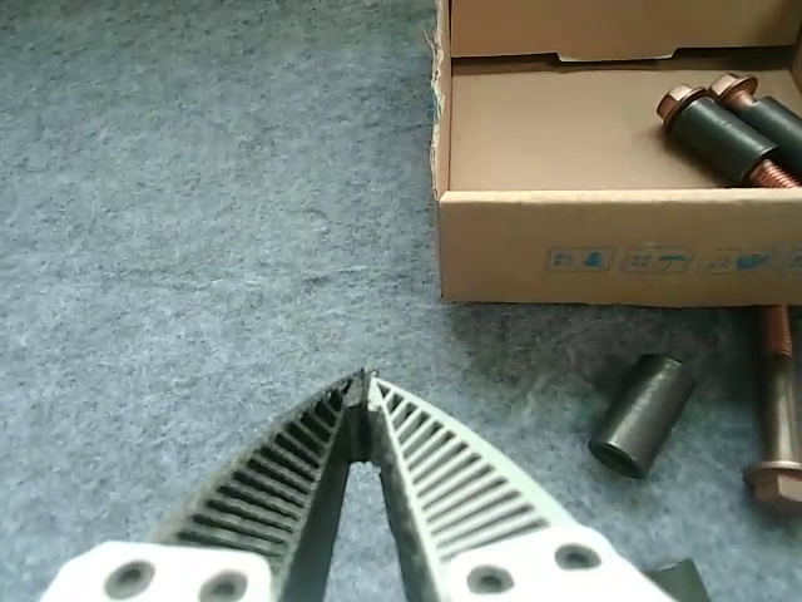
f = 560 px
Question: Can you estimate how long the sleeve seen at [642, 415] is?
Answer: 3.7 cm

Question: Report the depth value at the sleeve seen at [642, 415].
Answer: 16.3 cm

Question: What depth does the camera see the bolt seen at [777, 420] at?
Answer: 16.5 cm

Question: The sleeve seen at [642, 415] from the bolt seen at [777, 420], distance?
Answer: 4.0 cm

